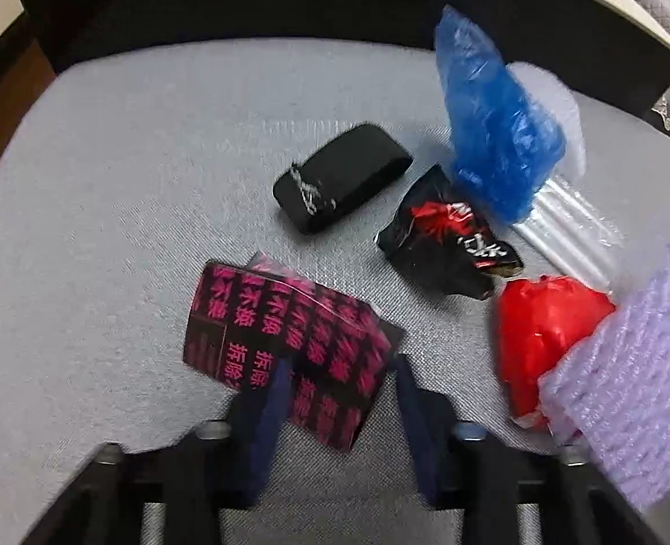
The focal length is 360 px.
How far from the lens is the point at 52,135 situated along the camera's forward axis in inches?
6.90

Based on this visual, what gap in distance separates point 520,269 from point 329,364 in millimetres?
95

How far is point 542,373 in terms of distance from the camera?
12.1cm

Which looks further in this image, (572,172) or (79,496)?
(572,172)

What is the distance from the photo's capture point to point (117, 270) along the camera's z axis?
0.147m

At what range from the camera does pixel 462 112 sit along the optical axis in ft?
0.451

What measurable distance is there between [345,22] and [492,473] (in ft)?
0.860

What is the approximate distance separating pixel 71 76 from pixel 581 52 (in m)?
0.417

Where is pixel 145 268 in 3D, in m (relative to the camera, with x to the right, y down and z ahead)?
(-0.088, -0.002, 0.149)

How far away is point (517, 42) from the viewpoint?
202 millimetres

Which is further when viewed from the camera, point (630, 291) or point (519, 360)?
point (630, 291)

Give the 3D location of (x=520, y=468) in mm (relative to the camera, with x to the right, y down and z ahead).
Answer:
(44, 47, 67)

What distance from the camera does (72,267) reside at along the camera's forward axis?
0.145 metres

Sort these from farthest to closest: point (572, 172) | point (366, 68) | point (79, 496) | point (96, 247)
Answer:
point (366, 68) → point (572, 172) → point (96, 247) → point (79, 496)

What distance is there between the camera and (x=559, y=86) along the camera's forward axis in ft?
0.607

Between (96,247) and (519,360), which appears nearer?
(519,360)

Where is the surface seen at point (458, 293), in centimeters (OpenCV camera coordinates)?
(5.2, 0.9, 14.3)

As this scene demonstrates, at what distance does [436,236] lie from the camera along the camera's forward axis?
14.1 centimetres

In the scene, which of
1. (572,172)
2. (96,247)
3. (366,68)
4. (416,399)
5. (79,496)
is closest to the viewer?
(79,496)

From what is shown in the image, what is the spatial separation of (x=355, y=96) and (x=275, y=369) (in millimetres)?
164

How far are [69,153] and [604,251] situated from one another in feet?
1.113

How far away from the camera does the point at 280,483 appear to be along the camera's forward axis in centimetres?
12.1

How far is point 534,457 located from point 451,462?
0.076 feet
